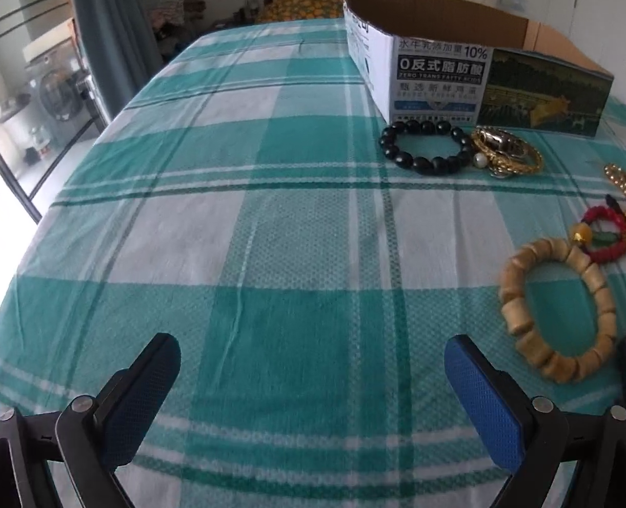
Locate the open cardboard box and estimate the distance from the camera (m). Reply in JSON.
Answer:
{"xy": [483, 77], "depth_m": 0.204}

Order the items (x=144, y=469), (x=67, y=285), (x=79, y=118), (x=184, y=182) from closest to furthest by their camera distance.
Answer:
(x=144, y=469), (x=67, y=285), (x=184, y=182), (x=79, y=118)

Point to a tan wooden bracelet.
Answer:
(557,310)

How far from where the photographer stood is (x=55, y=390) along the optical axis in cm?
12.0

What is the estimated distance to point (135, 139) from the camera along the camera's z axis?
27.1 cm

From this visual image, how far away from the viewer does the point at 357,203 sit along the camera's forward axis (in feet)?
0.63

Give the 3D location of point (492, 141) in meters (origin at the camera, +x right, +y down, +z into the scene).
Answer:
(0.143, -0.088, 0.211)

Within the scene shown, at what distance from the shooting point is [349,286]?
15.6 cm

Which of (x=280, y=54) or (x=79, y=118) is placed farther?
(x=79, y=118)

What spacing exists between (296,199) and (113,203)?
0.15 metres

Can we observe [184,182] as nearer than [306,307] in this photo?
No

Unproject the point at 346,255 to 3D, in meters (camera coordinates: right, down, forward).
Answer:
(0.018, 0.001, 0.168)

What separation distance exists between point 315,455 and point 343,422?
0.060ft

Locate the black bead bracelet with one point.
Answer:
(426, 146)

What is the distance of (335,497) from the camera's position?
0.317 feet

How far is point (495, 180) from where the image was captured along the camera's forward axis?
201 millimetres

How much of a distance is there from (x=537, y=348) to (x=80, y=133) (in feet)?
6.91

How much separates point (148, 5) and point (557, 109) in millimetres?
2412

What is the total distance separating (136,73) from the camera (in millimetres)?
1284

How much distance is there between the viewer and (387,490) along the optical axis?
96 millimetres
